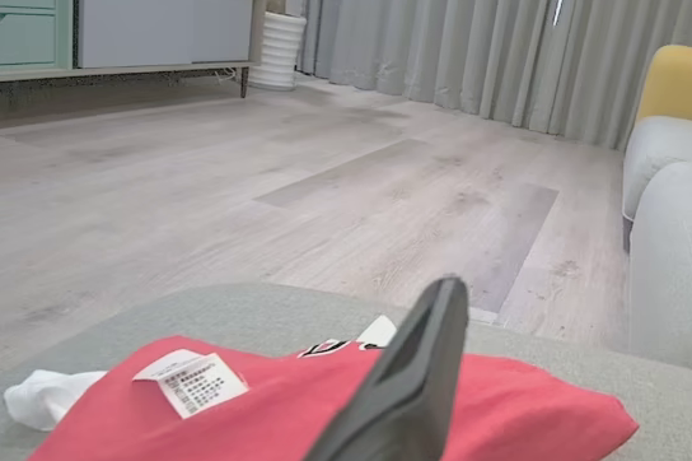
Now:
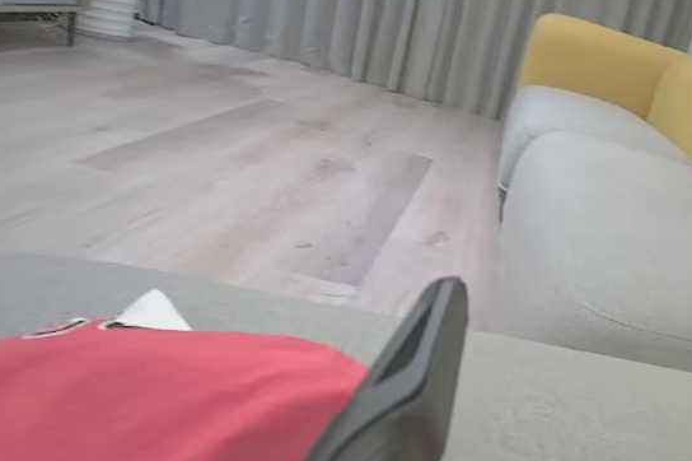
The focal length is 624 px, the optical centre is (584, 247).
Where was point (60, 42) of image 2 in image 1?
[235, 94]
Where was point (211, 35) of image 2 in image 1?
[358, 81]
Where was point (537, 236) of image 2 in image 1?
[675, 265]
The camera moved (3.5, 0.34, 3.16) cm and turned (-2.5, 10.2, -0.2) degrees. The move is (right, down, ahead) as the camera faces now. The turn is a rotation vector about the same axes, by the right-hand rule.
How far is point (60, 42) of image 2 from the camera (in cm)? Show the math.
Match in image 1: (235, 94)
Lens distortion: too large to triangulate
Depth by eye ~ 231.0 cm
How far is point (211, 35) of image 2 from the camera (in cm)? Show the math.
Match in image 1: (358, 81)
Lens distortion: small
With the camera's turn undone = (358, 81) rotated by (2.5, -10.2, 0.2) degrees = (219, 34)
Disparity in x = 219 - 211 = 8 px, too small to triangulate
Depth by eye ~ 328.1 cm
